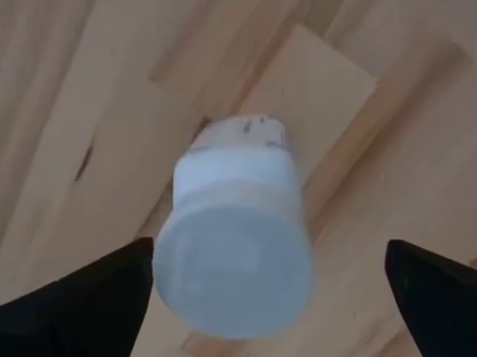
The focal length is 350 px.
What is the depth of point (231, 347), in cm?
20.5
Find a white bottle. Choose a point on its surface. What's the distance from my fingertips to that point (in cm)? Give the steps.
Where the fingertips would meet: at (277, 258), depth ≈ 11.0 cm
White bottle: at (234, 253), depth ≈ 8.5 cm
Ahead = object depth − fingertip depth = 8.5 − 11.0 = -2.5 cm
Right of the fingertips ≈ -1.3 cm
Down from the fingertips ≈ -0.6 cm
Straight-line distance = √(ahead² + right² + down²) = √((-2.5)² + (-1.3)² + (-0.6)²) = 2.9 cm
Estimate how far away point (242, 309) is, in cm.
9.0
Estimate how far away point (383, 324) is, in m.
0.193
